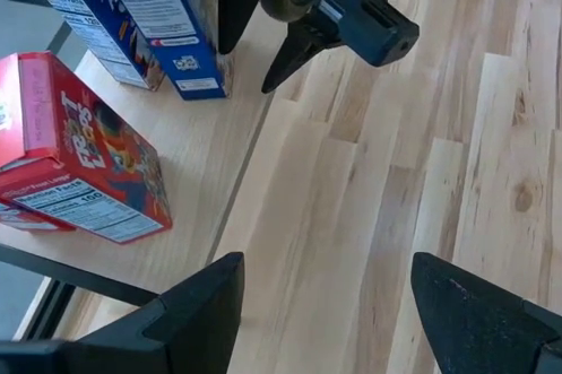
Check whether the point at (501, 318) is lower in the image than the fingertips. Yes.
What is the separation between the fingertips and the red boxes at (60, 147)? The gap is 0.150 m.
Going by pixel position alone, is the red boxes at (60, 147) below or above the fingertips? In the image, the red boxes at (60, 147) is above the fingertips.
